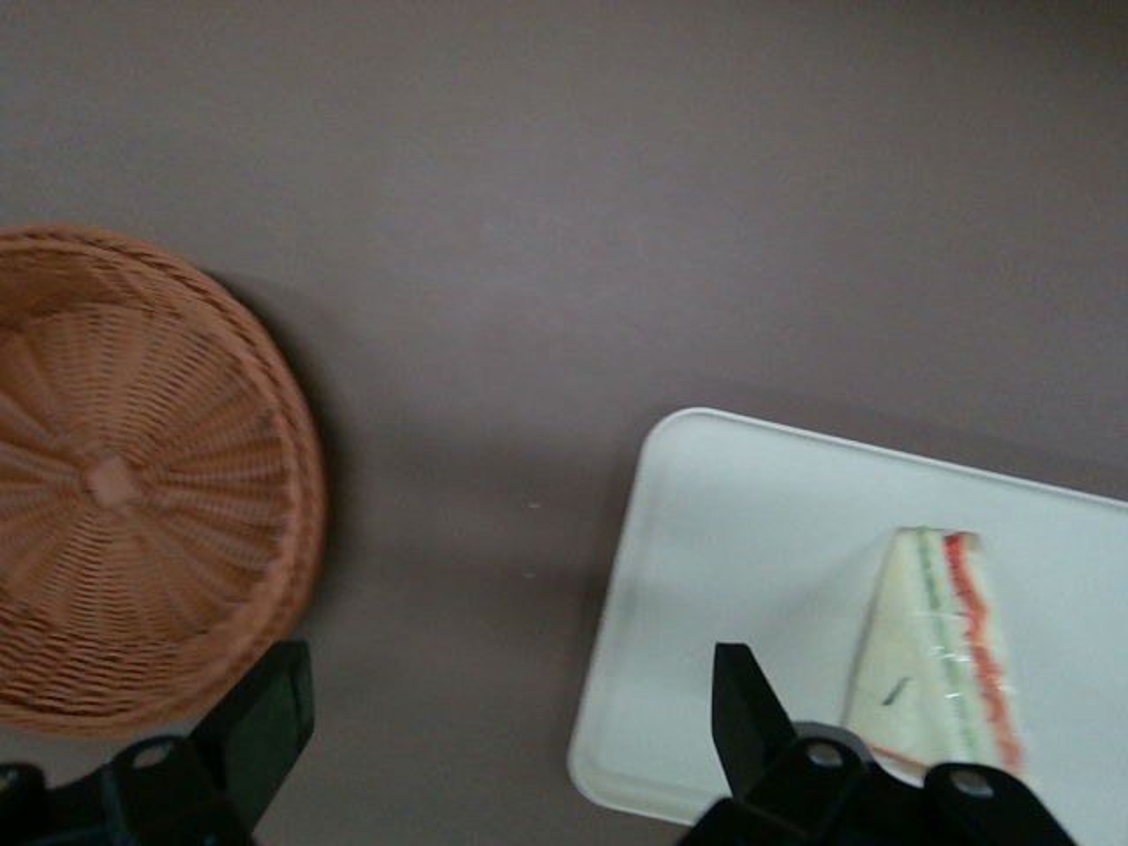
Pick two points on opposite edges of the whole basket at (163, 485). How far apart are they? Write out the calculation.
Real size: about 26.5 cm
Edges: (162, 251), (162, 721)
Size in pixels = 721 - 251 = 470 px
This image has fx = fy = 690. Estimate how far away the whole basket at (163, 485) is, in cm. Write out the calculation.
Distance from the camera = focal length * real size / size in pixels = 690 * 26.5 / 470 = 38.9 cm
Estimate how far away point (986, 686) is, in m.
0.351
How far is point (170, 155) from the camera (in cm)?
40.9
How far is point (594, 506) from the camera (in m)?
0.425
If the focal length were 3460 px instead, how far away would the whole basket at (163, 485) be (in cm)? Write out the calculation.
Distance from the camera = focal length * real size / size in pixels = 3460 * 26.5 / 470 = 195.1 cm
